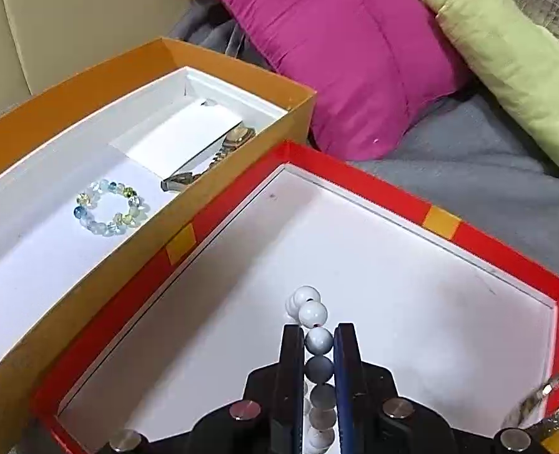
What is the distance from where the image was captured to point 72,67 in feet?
1.08

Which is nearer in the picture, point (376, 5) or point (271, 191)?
point (271, 191)

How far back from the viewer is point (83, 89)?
310mm

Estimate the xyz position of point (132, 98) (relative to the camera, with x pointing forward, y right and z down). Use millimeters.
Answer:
(313, -133, -115)

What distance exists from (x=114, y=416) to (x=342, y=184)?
23.0 centimetres

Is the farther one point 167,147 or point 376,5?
point 376,5

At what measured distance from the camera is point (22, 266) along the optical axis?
226 millimetres

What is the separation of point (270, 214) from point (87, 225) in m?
0.14

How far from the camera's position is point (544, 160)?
410mm

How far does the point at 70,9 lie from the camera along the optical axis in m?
0.31

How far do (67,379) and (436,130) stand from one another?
1.376 feet

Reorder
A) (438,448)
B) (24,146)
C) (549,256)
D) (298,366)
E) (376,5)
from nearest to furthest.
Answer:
(438,448)
(298,366)
(24,146)
(549,256)
(376,5)

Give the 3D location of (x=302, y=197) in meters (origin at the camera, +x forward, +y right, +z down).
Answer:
(0.300, 0.018, -0.023)

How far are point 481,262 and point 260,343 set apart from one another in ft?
0.58

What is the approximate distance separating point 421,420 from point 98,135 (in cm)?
32.1

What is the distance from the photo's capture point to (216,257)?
25.4 cm

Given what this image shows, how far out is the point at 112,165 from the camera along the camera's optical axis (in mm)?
298

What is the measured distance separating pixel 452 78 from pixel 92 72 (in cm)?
40.5

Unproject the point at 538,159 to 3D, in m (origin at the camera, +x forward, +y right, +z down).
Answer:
(0.410, 0.333, -0.091)

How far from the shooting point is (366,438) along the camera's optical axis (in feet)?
0.20

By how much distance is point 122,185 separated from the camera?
11.23 inches

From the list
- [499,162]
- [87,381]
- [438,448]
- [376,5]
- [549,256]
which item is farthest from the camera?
[499,162]

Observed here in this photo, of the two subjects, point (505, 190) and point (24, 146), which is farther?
point (505, 190)
